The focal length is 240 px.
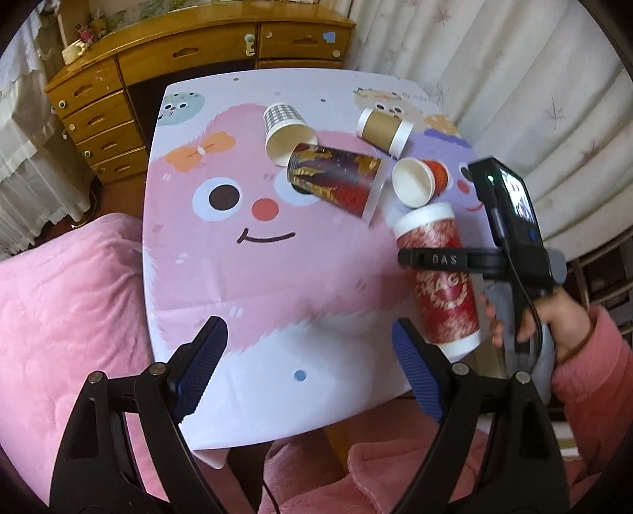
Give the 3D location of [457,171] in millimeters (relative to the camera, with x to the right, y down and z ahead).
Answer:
(354, -211, 491)

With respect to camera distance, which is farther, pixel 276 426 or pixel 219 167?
pixel 219 167

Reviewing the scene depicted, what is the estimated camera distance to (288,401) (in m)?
0.257

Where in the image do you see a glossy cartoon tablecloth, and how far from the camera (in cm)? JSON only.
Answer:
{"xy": [237, 277], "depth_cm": 30.6}

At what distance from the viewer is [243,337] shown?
0.912 ft

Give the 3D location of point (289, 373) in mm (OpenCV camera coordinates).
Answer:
(-30, 141, 271)

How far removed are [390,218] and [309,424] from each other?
333mm

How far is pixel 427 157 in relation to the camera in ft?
1.585

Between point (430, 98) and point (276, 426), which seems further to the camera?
point (430, 98)

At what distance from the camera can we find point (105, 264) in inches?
14.26

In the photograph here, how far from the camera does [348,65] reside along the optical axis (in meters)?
0.931

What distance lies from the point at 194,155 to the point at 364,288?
0.367 meters

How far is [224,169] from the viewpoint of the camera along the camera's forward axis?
37.0cm

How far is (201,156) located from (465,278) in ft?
1.464

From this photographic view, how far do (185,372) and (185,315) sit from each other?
23.6 cm

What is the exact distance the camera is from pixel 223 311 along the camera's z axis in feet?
0.938

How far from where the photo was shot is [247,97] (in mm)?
465

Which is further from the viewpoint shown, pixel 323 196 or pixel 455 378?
pixel 323 196
